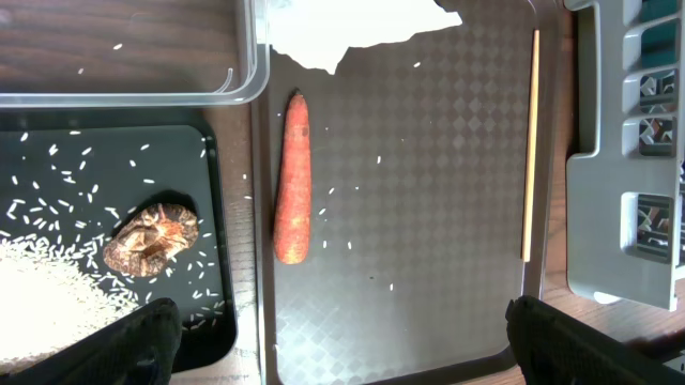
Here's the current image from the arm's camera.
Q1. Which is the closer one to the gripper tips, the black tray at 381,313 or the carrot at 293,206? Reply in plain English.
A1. The carrot is nearer.

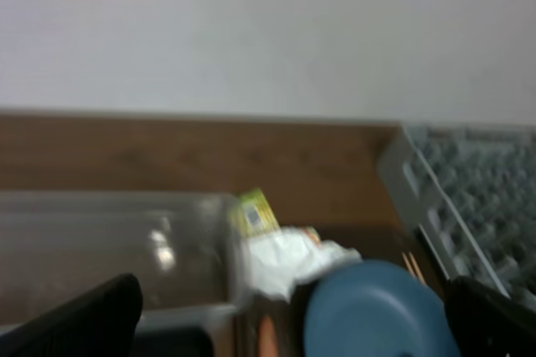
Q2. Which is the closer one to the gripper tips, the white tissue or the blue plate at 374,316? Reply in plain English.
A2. The white tissue is nearer.

